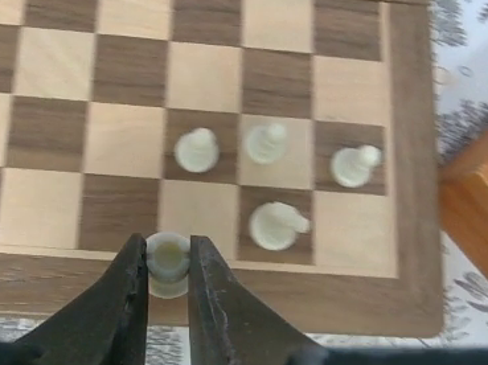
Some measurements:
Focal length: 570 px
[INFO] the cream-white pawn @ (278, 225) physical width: 2.1 cm
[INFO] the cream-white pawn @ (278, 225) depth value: 22.1 cm
